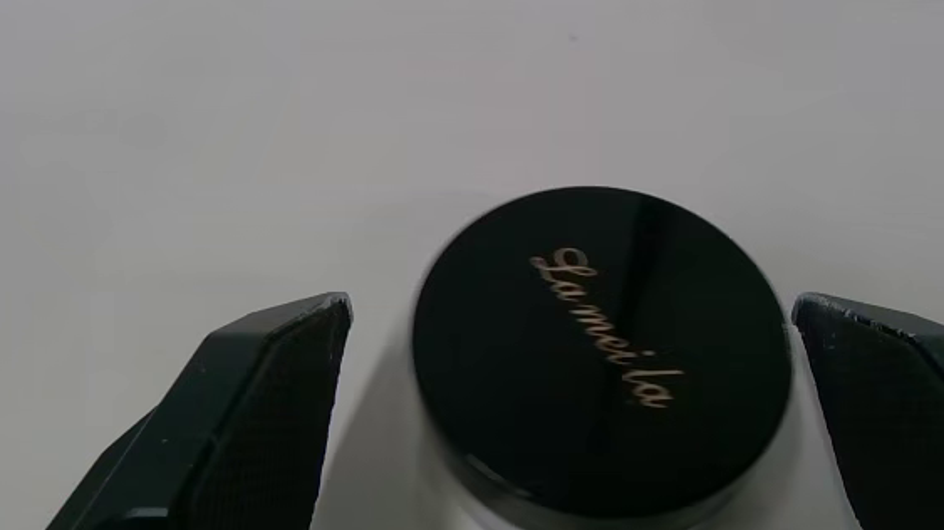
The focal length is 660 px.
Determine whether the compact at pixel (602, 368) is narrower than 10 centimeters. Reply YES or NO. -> YES.
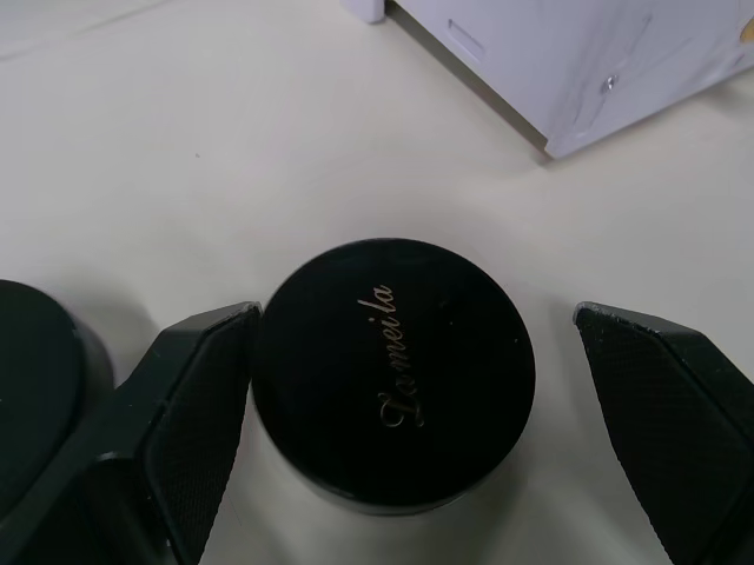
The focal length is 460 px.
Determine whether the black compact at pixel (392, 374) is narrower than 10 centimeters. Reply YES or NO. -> YES.
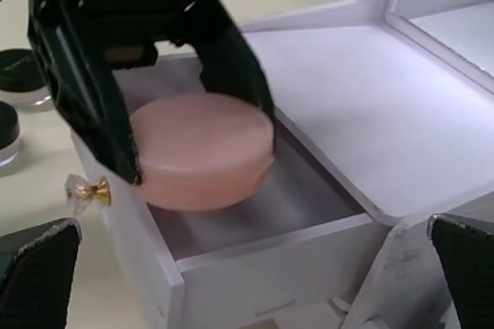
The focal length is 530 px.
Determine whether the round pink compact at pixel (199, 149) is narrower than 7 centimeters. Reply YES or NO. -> YES.
